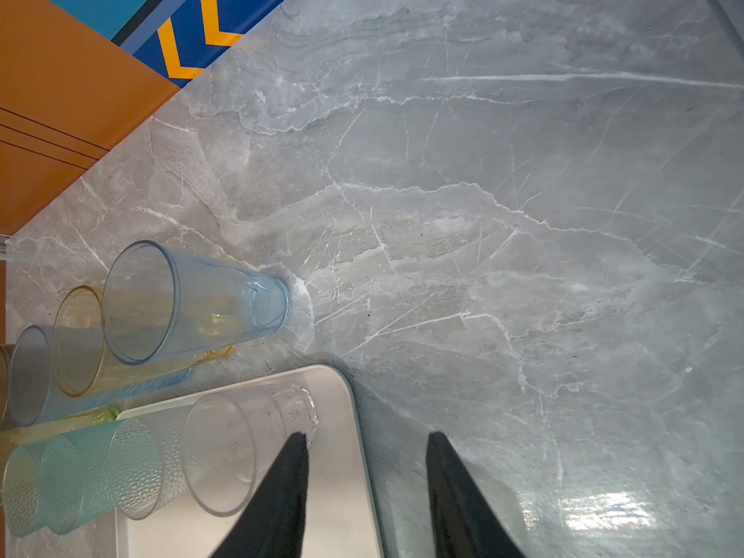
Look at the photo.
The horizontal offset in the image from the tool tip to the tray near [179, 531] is 8.9 inches to the left.
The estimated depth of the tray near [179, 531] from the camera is 14.7 inches.
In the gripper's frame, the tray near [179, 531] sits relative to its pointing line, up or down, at 13.5 inches down.
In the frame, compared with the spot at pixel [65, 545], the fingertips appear higher.
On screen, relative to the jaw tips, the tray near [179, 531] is lower.
